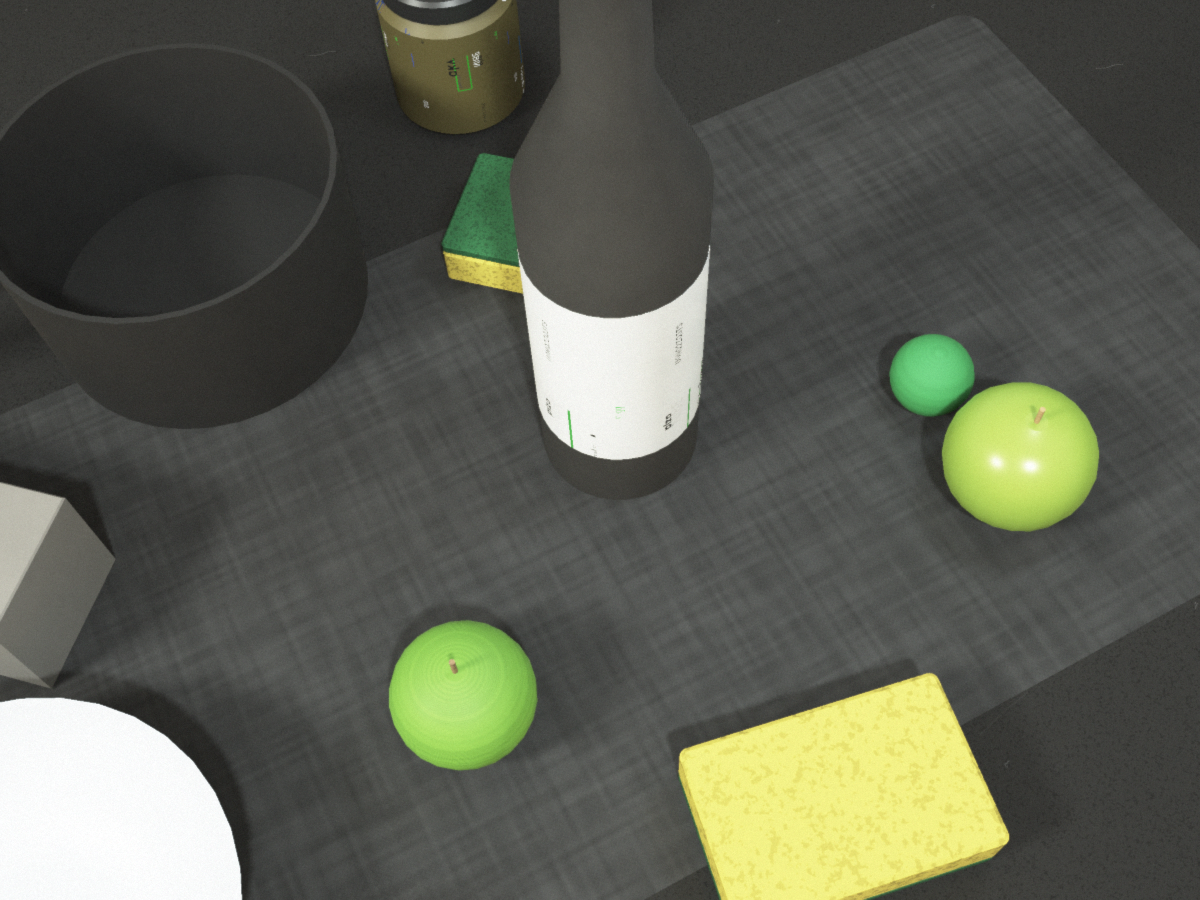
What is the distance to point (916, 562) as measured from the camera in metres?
0.62

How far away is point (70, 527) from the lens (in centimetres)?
58.4

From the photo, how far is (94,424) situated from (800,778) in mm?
387

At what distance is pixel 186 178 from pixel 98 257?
2.60 inches

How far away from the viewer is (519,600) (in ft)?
2.01

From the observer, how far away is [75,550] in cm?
59.2

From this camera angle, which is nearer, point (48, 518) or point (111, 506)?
point (48, 518)

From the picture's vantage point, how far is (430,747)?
21.21 inches

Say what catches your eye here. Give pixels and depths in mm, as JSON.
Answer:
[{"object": "sponge", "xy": [842, 799], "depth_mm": 533}]

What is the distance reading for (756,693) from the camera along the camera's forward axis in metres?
0.59

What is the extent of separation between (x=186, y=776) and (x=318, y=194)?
332 millimetres

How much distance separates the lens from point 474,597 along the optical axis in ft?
2.02

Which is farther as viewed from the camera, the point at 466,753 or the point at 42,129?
the point at 42,129

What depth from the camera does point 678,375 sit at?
561 mm

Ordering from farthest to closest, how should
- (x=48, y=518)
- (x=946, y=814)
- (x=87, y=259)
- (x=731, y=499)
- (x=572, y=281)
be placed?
(x=87, y=259) → (x=731, y=499) → (x=48, y=518) → (x=946, y=814) → (x=572, y=281)

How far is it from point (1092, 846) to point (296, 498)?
389 mm

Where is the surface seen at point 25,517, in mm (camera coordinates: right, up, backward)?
(-246, -29, -570)

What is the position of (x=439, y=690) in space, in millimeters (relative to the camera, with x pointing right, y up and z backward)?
(-64, -96, -534)
